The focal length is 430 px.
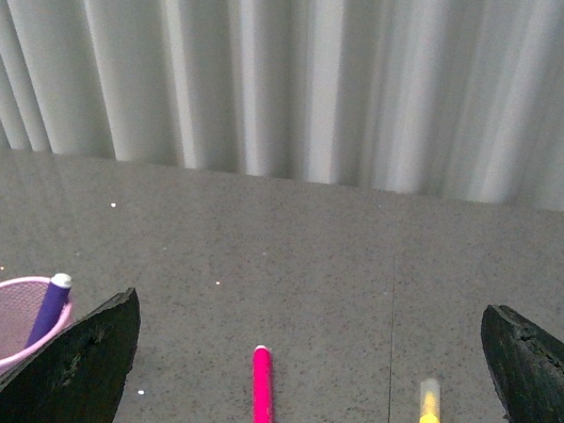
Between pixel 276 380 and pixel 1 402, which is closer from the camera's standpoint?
pixel 1 402

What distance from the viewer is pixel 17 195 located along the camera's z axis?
646 mm

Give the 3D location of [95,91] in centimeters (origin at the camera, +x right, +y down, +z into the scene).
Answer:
(-32.8, -21.2, 74.2)

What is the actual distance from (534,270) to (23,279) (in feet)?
1.75

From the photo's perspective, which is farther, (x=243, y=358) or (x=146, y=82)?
(x=146, y=82)

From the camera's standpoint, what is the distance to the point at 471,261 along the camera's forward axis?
517 mm

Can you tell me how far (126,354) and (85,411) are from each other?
0.052ft

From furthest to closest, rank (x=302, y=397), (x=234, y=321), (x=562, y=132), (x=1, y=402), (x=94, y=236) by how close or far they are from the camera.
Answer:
1. (x=562, y=132)
2. (x=94, y=236)
3. (x=234, y=321)
4. (x=302, y=397)
5. (x=1, y=402)

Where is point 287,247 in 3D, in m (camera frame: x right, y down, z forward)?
(0.007, 0.046, 0.537)

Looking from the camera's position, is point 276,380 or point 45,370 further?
point 276,380

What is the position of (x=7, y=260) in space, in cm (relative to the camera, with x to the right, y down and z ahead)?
(-33.6, 6.0, 51.2)

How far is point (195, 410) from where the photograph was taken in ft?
1.12

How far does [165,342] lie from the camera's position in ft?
1.31

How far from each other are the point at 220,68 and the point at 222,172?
0.17m

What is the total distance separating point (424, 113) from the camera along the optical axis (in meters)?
0.61

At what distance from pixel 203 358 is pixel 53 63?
581 millimetres

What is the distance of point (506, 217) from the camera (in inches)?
24.13

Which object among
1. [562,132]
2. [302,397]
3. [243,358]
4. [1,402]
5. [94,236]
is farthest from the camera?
[562,132]

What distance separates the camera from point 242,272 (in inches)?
19.43

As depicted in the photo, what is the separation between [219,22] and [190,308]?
0.43 meters

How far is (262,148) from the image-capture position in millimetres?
696

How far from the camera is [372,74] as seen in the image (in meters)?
0.63

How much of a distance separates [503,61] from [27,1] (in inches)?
27.72
